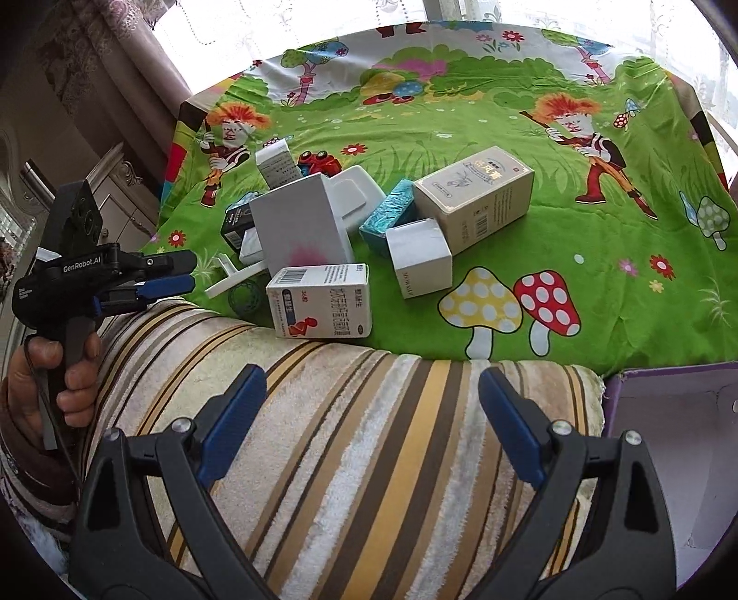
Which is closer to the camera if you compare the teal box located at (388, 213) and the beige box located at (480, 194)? the beige box
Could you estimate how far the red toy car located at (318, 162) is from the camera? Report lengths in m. 0.313 m
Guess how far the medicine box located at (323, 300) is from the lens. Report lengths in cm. 18.3 cm
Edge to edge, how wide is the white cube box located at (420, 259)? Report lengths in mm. 40 mm
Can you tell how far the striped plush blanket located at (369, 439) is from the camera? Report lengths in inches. 4.4 in
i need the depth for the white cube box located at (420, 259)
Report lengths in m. 0.190 m
